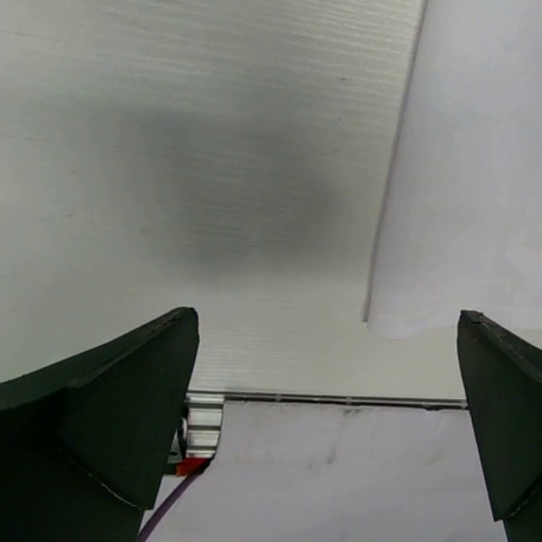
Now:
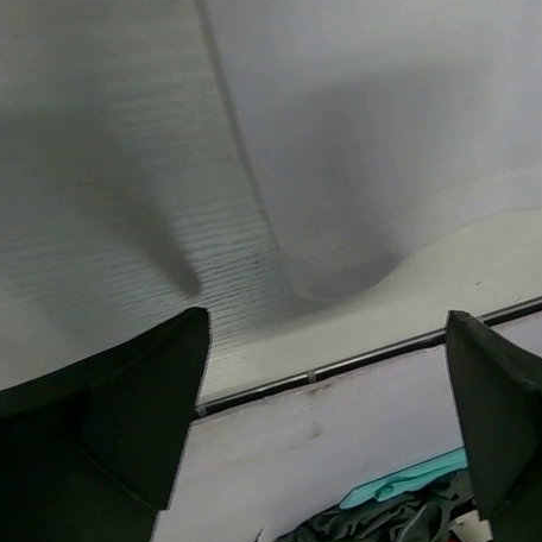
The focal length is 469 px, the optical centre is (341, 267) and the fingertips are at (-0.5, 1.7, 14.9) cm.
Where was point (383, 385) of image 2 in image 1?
[390, 431]
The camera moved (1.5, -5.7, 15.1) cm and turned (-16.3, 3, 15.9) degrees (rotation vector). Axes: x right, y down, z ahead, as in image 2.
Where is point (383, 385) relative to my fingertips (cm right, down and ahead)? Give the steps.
In image 1: (390, 431)
Lens distortion: small
Without the rotation = (390, 431) rotated by (16.3, -3, -15.9) degrees = (386, 277)
Shift in y = 277 − 385 = -108 px
Pixels from centre = 277 − 267 = 10 px
Depth = (focal length × move down − pixels from centre × move ahead) / shift = (469 × (-5.7) − 10 × 15.1) / (-108) = (-2673.3 − 151) / (-108) = -2824.3 / (-108) = 26.2 cm
Right of the camera = (x − centre x) × depth / focal length = (383 − 341) × 26.2 / 469 = 2.3 cm
Down from the camera = (y − centre y) × depth / focal length = (385 − 267) × 26.2 / 469 = 6.6 cm
From the fingertips = (right, down, depth) − fingertips = (2.3, 6.6, 26.2) − (-0.5, 1.7, 14.9) = (2.8, 4.9, 11.3) cm
Between the fingers? no
